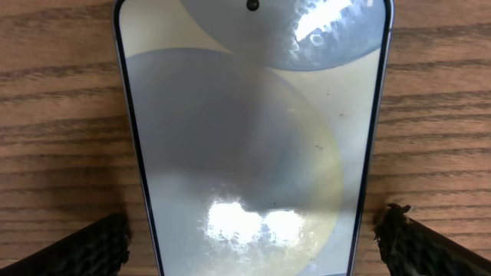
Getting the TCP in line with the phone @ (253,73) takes zero inches right and two inches up.
